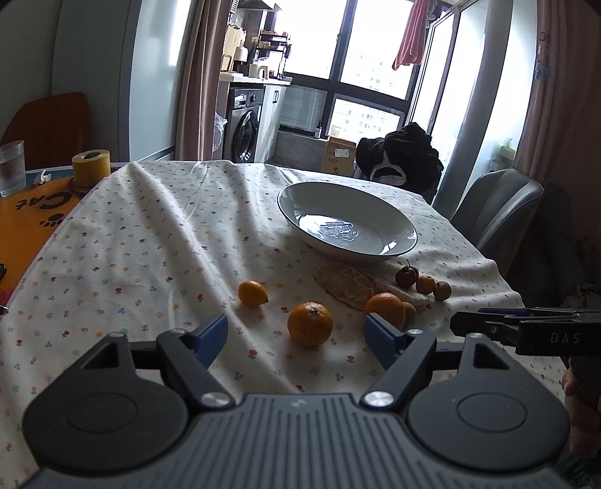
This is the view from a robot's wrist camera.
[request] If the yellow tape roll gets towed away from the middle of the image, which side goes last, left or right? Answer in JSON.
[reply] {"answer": "right"}
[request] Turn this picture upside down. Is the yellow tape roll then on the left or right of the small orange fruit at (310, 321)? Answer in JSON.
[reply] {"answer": "right"}
